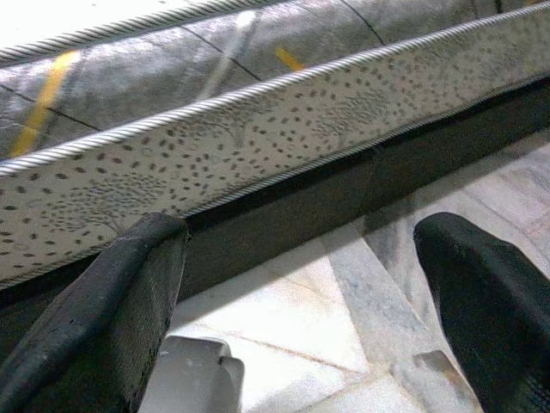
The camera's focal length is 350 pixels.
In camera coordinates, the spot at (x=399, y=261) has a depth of 64.2 cm.
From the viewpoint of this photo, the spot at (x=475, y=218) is 69.9 cm away.
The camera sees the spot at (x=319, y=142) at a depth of 39.9 cm.
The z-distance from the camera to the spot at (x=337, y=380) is 52.5 cm.
